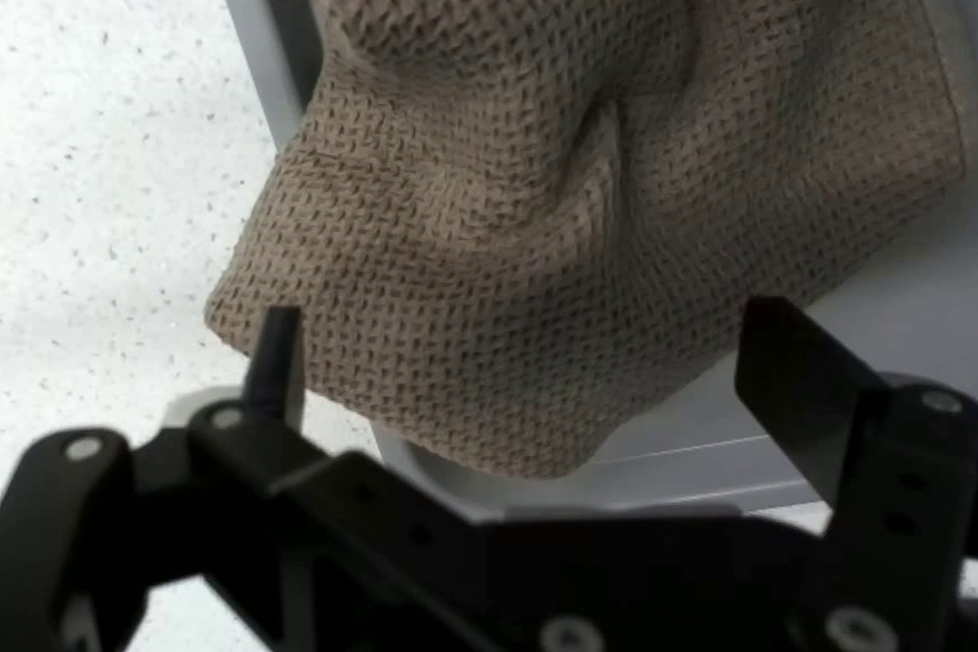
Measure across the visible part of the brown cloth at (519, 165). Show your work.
True size ~ 19.7 cm
Edge pixels: (274, 165), (972, 165)
Size in pixels = 972 - 274 = 698 px
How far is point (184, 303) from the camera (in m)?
0.292
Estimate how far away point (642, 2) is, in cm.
19.5
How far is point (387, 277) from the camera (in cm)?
21.5
